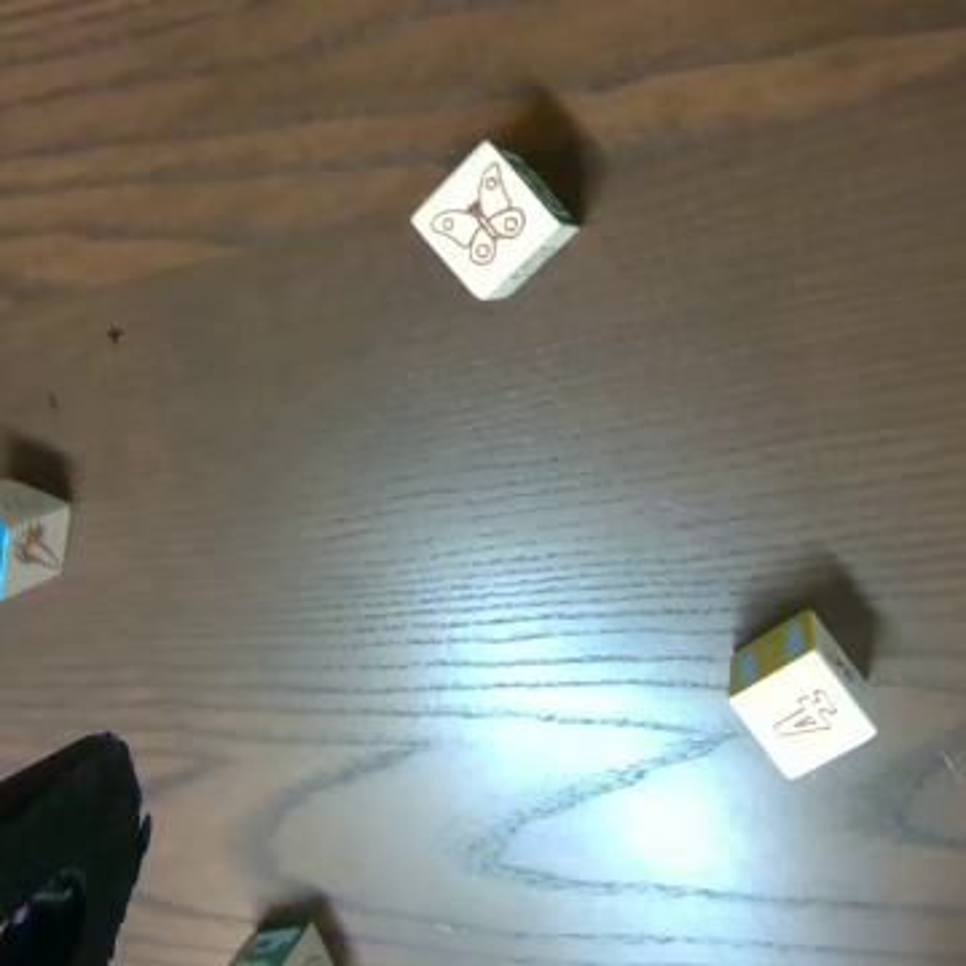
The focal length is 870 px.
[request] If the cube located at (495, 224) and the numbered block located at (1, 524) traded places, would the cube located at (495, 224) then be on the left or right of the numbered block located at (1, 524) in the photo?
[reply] left
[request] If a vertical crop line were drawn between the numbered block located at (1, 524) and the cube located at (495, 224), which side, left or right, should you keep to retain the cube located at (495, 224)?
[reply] right
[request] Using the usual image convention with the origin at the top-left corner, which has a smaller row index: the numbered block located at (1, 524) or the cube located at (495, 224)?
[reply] the cube
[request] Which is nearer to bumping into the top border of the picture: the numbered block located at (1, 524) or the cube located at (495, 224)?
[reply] the cube
